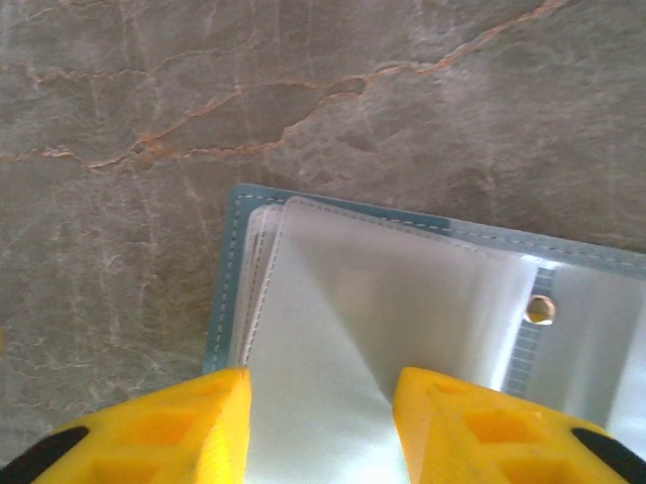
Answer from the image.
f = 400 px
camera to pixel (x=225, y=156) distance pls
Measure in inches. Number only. 4.5
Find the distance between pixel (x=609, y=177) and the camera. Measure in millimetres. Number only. 82
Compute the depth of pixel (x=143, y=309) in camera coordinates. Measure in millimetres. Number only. 129
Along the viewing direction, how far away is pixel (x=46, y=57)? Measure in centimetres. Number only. 13.7
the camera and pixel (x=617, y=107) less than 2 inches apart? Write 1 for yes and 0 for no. 0
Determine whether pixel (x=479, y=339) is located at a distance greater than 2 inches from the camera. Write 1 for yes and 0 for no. 1
